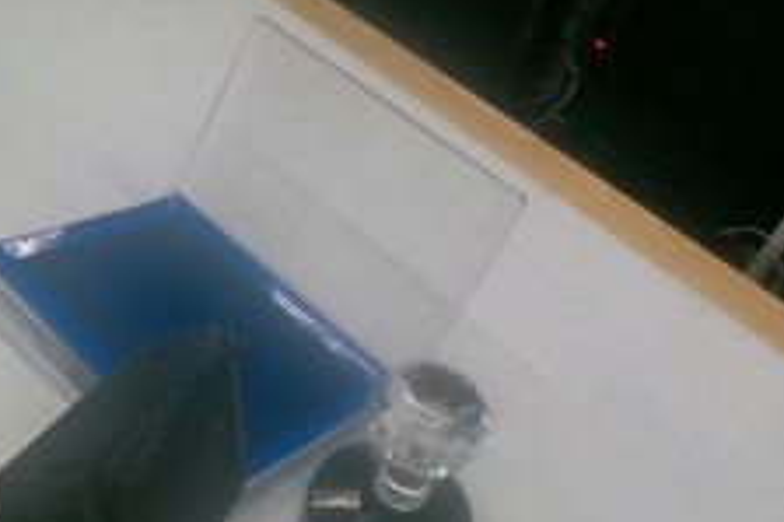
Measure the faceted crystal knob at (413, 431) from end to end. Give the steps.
Actual span ≈ 3.2 cm
Endpoints: (381, 460), (471, 382)
Span in pixels = sqrt((471 - 381)^2 + (460 - 382)^2) = 119 px
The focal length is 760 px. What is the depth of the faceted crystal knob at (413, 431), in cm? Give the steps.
Depth = focal length * actual span / span in pixels = 760 * 3.2 / 119 = 20.4 cm
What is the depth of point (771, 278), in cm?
171.5
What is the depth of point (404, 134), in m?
0.28
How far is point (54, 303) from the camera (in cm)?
26.2
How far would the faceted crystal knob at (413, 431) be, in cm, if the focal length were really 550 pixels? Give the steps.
Depth = focal length * actual span / span in pixels = 550 * 3.2 / 119 = 14.8 cm
